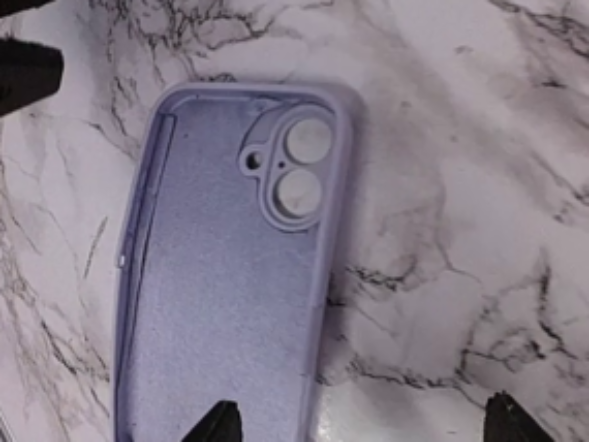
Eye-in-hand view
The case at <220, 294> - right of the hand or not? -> Nope
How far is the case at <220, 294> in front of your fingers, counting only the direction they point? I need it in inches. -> About 2.2 inches.
